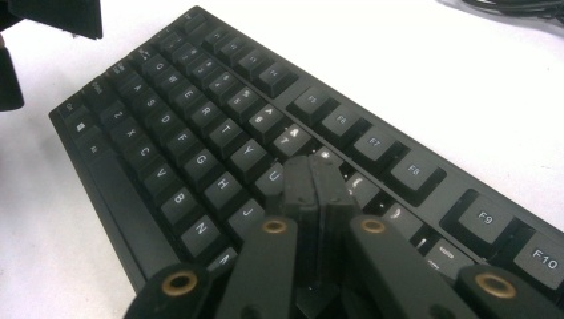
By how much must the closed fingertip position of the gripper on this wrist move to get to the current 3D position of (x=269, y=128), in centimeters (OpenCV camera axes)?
(-1.5, -2.1, 2.5)

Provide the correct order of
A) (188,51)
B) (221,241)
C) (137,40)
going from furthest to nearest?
1. (137,40)
2. (188,51)
3. (221,241)

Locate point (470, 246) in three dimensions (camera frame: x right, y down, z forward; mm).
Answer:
(65, 30, 99)

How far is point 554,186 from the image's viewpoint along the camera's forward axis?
0.121m

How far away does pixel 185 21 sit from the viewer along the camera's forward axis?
0.200 meters

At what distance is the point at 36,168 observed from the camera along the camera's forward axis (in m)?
0.187

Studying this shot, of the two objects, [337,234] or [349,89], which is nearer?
[337,234]

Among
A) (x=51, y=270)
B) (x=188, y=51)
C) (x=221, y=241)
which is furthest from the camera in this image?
(x=188, y=51)

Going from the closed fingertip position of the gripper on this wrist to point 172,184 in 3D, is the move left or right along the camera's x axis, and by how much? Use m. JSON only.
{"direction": "left", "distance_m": 0.060}

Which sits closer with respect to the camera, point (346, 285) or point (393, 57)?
point (346, 285)

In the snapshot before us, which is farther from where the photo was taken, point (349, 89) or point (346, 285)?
point (349, 89)

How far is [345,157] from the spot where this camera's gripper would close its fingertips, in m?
0.023

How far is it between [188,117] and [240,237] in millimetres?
77

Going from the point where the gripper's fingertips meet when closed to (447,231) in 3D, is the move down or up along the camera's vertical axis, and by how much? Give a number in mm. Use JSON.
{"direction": "down", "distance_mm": 19}

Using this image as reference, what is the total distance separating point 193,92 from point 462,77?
5.87 inches

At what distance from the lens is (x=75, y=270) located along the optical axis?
14.5cm

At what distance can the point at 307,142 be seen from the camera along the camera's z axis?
0.130m

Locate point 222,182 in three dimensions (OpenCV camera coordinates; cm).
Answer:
(-2.6, 1.0, 12.9)

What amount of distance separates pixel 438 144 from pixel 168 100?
14.8 cm

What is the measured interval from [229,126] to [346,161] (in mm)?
60

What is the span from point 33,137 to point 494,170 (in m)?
0.280

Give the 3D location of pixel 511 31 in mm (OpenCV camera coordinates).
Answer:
(134, -75, 167)

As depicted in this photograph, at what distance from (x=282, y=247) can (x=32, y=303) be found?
6.08 inches

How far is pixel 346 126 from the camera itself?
129 mm

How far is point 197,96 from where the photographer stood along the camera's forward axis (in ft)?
0.526

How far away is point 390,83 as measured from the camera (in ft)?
0.544

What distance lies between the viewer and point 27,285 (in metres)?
0.146
